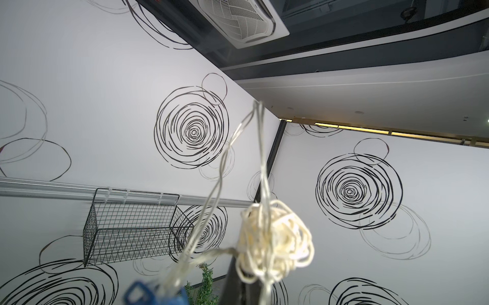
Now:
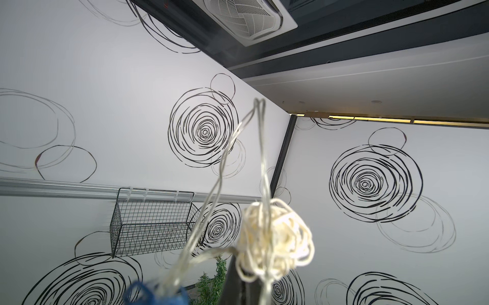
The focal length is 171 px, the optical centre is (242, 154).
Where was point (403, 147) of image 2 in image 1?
[386, 157]
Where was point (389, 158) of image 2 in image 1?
[372, 167]
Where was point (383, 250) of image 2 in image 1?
[365, 257]
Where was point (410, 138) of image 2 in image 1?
[392, 149]
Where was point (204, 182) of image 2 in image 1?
[190, 185]
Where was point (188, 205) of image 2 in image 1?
[172, 208]
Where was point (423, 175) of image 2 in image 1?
[403, 185]
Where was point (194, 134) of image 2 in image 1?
[182, 133]
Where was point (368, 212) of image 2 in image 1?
[352, 219]
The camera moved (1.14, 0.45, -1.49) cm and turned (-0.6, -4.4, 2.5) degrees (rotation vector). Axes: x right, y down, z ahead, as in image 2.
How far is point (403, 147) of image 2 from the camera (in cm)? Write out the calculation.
Same point in image 1: (386, 157)
Lens distortion: small
Corrected for the turn = (386, 157) rotated by (0.6, 4.4, -2.5) degrees = (410, 148)
Shift in x = 410 - 403 = 7 px, too small to triangulate
Depth by eye ≈ 66.9 cm
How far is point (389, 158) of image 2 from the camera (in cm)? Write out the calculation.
Same point in image 1: (372, 167)
Lens distortion: small
Corrected for the turn = (372, 167) rotated by (0.6, 4.4, -2.5) degrees = (394, 160)
Shift in x = 394 - 389 = 5 px, too small to triangulate
Depth by eye ≈ 69.5 cm
